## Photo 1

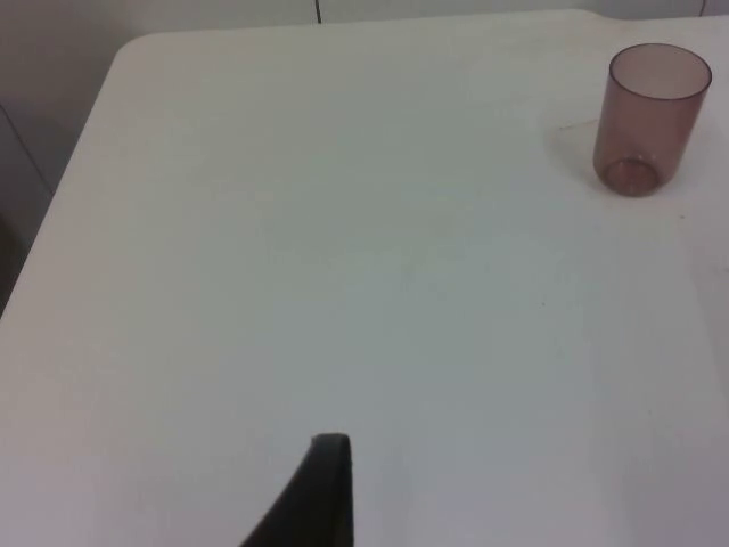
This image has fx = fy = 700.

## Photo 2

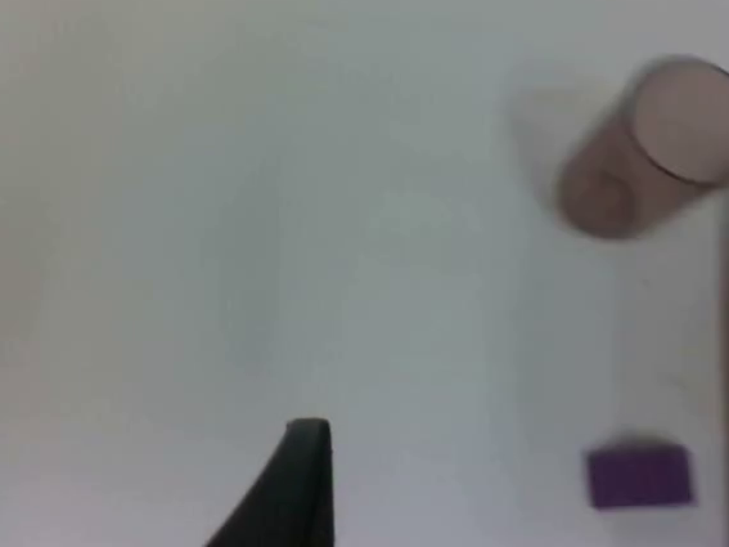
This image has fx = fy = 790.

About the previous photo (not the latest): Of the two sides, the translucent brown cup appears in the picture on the right.
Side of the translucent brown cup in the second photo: right.
